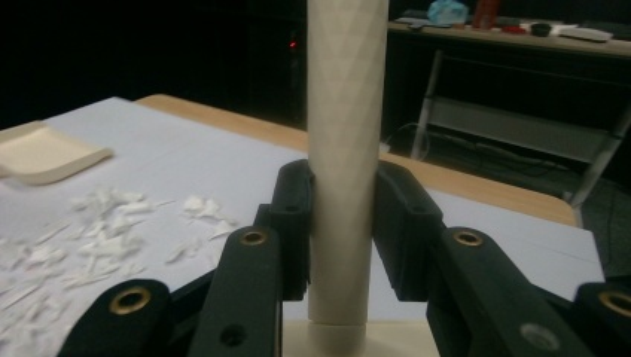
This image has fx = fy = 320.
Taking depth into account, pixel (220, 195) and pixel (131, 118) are 12 in apart.
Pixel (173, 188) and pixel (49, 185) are 6 in apart.
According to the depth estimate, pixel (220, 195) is 15 in from the camera.
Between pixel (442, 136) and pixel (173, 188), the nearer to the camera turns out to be pixel (173, 188).
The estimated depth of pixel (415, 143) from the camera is 65 in.
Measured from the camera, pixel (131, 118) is 22 in away.
